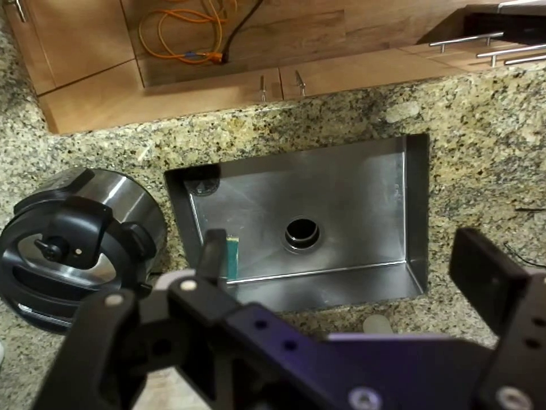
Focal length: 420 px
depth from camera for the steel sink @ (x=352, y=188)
1010 mm
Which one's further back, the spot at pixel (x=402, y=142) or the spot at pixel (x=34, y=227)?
The spot at pixel (x=402, y=142)
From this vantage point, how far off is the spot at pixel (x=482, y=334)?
1008 mm
